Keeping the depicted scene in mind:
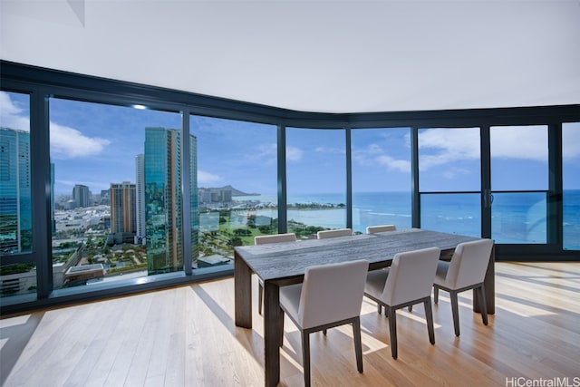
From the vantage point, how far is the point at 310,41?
2057mm

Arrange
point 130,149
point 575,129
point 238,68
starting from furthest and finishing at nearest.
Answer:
point 575,129 > point 130,149 > point 238,68

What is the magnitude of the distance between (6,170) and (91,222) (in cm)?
90

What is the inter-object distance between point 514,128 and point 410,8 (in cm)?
391

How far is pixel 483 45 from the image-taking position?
2.17m

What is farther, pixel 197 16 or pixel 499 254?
pixel 499 254

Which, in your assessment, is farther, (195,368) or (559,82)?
(559,82)

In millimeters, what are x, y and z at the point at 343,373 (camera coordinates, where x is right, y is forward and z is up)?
(365, 1668, -1220)

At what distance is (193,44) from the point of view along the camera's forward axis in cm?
213

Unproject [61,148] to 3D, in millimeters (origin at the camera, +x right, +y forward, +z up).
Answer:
(-2609, 2811, 517)

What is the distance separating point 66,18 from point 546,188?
6.49 metres

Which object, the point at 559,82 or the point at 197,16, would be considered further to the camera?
the point at 559,82

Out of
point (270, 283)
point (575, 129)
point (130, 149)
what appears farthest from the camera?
point (575, 129)

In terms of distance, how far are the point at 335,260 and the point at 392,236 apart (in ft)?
4.02

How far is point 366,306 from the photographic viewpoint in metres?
2.65

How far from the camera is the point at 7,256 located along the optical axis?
2.52 meters

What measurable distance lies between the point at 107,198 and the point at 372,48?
3.37 meters

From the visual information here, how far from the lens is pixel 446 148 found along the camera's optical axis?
14.4ft

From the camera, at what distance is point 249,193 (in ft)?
13.1

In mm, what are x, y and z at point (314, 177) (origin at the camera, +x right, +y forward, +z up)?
(449, 4438, 294)

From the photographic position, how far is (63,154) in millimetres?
2824

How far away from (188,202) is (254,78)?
6.03 feet

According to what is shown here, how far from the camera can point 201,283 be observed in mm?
3365
